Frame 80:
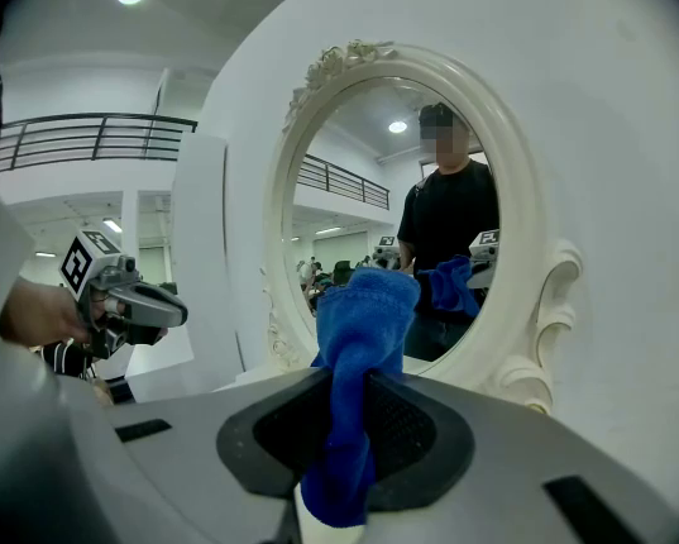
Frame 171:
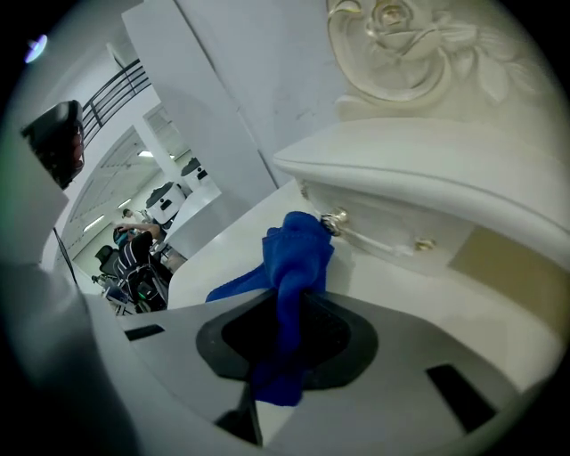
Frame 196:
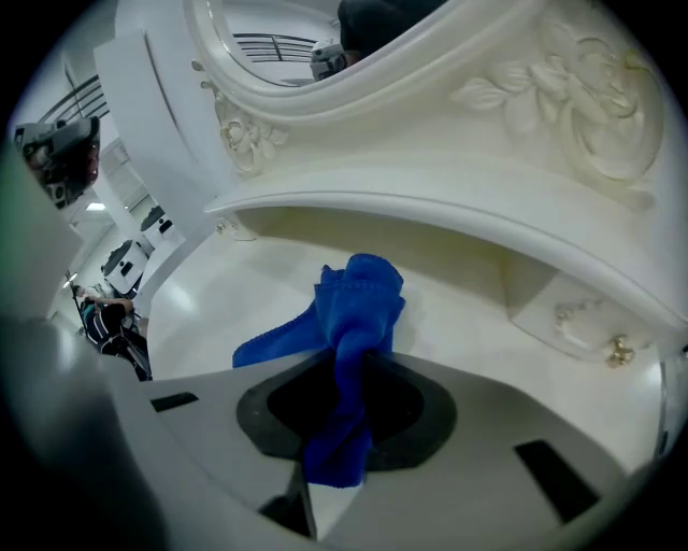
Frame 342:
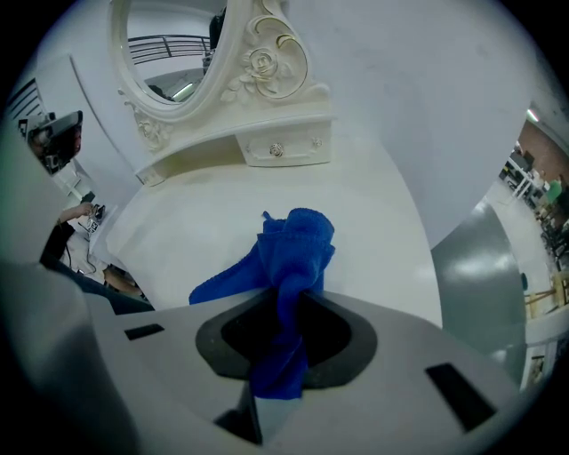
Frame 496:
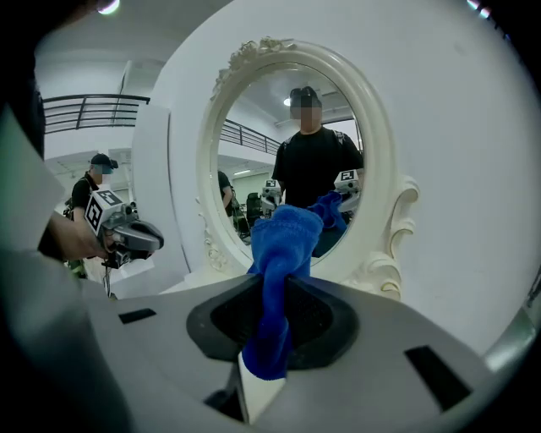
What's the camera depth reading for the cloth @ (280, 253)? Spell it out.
ninety-nine millimetres
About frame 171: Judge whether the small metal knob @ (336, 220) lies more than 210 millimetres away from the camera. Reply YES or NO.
NO
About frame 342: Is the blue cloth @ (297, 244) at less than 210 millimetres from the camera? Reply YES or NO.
YES
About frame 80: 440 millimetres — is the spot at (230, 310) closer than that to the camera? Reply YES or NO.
NO
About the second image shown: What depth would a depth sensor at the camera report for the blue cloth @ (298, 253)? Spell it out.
one hundred one millimetres
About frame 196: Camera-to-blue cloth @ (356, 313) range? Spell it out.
one hundred millimetres
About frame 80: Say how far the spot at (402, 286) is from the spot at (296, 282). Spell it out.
four hundred twenty millimetres
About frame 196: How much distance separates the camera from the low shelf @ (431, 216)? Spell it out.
seventy-one millimetres
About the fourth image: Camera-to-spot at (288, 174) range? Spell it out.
two hundred twenty-six millimetres
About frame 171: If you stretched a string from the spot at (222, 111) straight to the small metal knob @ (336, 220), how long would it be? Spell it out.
six hundred forty-one millimetres
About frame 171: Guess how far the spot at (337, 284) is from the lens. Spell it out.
one hundred twelve millimetres
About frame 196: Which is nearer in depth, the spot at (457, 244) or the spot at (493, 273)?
the spot at (493, 273)
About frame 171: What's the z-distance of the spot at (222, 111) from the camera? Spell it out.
four hundred twenty-five millimetres
